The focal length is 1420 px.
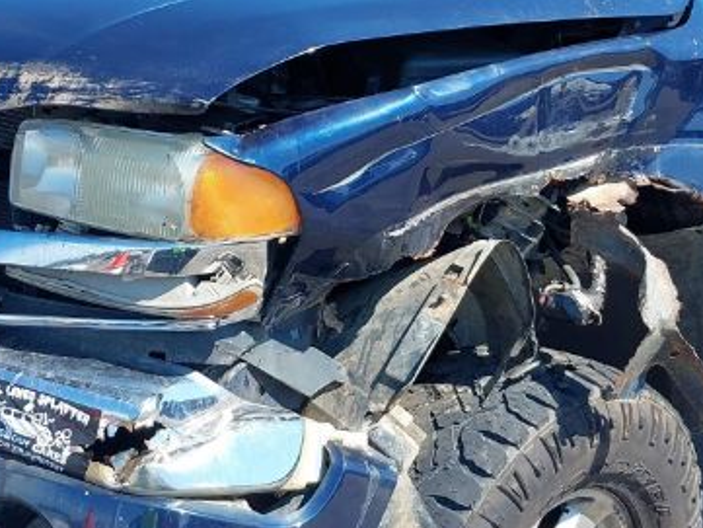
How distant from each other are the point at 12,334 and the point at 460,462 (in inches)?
29.7

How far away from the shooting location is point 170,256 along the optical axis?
6.75ft

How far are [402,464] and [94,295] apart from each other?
1.79 feet

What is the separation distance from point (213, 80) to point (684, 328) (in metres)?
1.38

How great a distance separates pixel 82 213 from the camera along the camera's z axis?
2140 mm

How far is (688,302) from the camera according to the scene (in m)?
3.03

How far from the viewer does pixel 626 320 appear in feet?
9.13

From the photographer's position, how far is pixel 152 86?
6.87 feet

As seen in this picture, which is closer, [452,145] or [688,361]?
[452,145]

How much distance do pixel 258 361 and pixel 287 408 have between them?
0.09 m

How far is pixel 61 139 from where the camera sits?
216cm

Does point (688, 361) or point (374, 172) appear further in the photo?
point (688, 361)

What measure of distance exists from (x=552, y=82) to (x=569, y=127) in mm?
91

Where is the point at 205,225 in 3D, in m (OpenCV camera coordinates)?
(-0.21, -0.06, 2.06)

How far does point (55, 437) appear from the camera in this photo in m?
2.03

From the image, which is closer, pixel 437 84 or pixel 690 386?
pixel 437 84

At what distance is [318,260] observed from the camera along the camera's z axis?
2156mm

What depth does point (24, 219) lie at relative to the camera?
2310 millimetres

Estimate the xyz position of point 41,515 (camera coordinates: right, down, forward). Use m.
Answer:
(-0.44, 0.36, 2.02)

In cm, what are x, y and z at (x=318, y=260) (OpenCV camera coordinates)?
(-5, -1, 216)

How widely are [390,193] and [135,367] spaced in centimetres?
47
